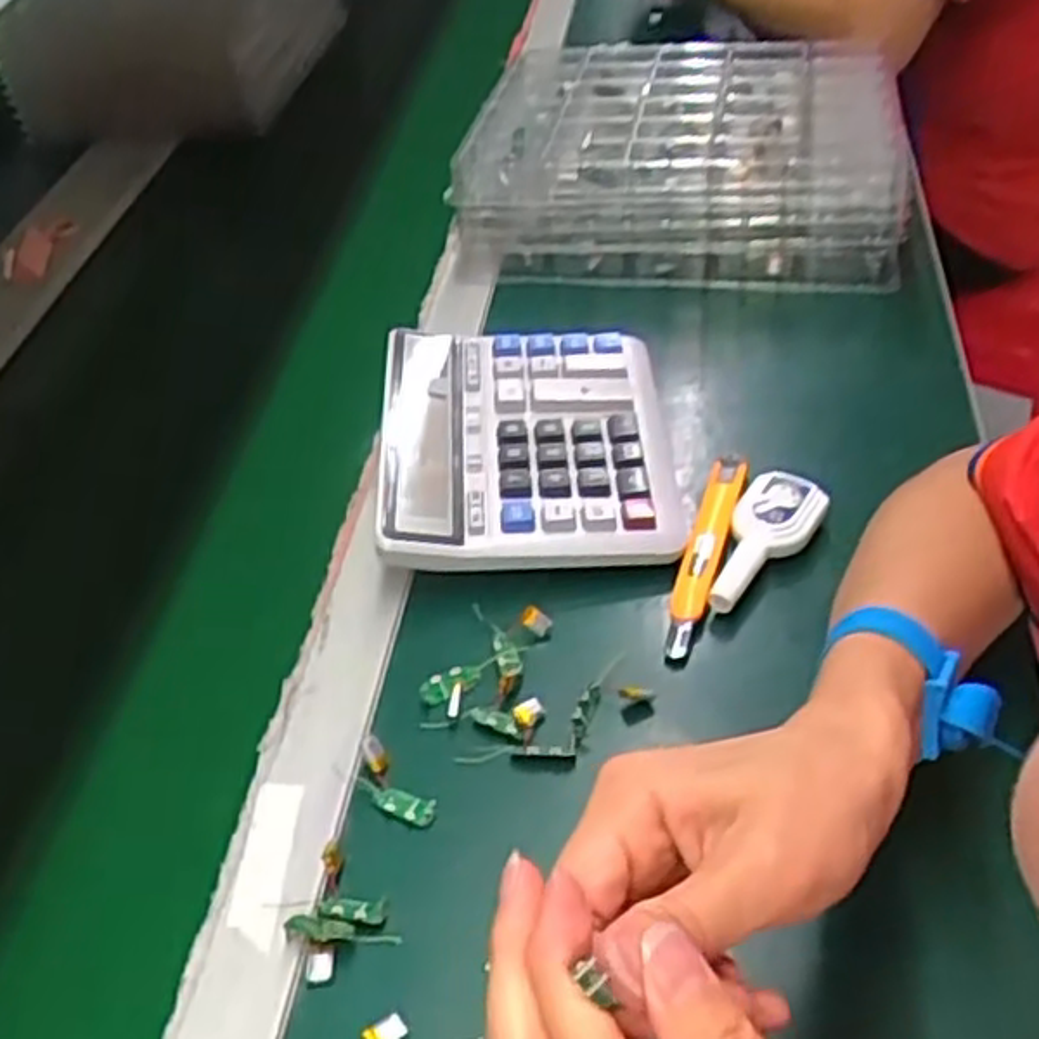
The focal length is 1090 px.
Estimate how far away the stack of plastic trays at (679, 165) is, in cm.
81.0
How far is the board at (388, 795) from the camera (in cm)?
47.5
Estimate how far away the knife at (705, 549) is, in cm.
55.7
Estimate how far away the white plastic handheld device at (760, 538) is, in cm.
54.9
